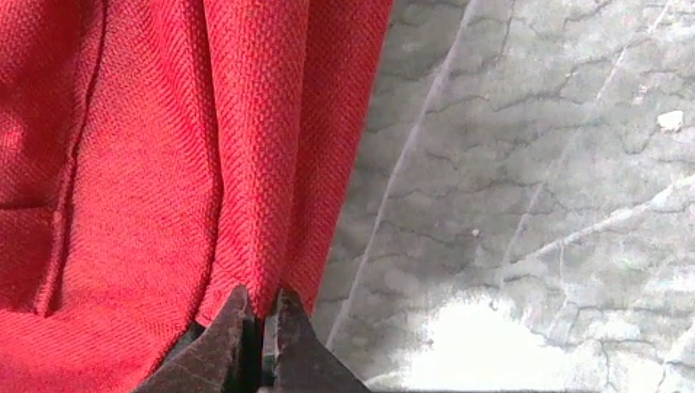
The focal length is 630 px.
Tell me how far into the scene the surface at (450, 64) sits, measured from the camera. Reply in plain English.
15.4 cm.
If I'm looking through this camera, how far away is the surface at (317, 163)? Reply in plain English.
Around 14.4 cm.
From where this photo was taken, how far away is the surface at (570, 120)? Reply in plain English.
Looks like 14.2 cm.
